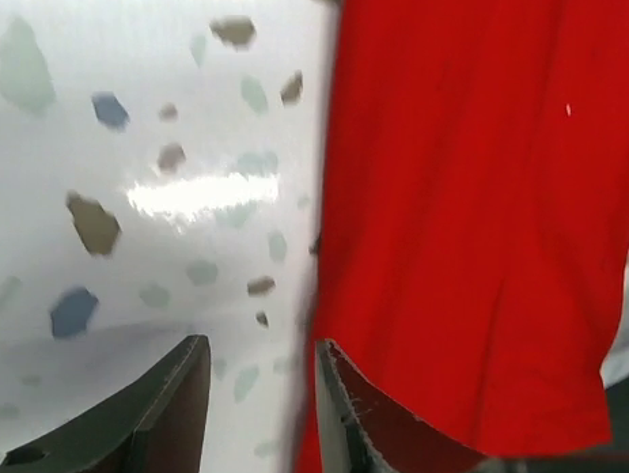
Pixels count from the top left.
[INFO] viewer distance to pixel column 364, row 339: 8 inches
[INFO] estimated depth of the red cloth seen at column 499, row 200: 9 inches
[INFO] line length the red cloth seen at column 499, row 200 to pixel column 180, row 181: 5 inches
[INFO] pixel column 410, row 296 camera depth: 8 inches
